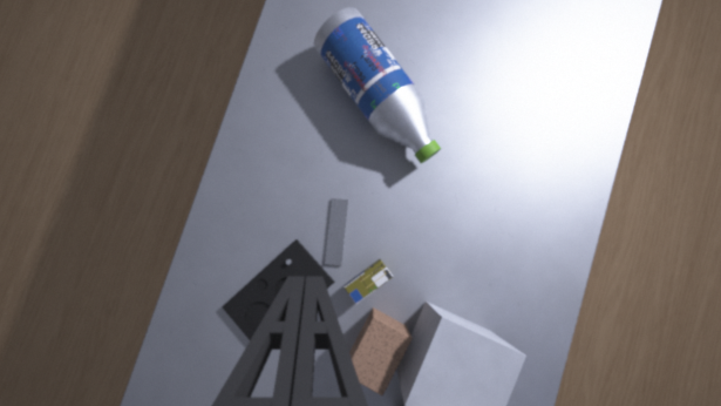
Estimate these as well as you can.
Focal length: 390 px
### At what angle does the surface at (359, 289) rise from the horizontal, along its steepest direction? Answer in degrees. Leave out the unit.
0

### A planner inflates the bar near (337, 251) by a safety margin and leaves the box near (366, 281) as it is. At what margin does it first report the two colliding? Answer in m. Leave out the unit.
0.021

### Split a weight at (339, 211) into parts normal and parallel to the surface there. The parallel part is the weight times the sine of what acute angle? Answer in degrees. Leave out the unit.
0

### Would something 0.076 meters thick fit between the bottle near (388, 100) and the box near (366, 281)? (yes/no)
yes

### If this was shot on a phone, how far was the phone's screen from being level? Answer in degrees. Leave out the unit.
7

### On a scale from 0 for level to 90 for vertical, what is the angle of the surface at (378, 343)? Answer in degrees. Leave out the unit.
0

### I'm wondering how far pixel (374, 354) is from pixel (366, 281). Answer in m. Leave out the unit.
0.077

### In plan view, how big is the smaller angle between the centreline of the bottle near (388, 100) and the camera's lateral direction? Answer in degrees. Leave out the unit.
55

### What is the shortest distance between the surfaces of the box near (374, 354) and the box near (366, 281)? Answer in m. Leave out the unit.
0.021

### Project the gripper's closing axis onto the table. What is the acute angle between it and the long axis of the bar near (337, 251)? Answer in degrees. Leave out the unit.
84

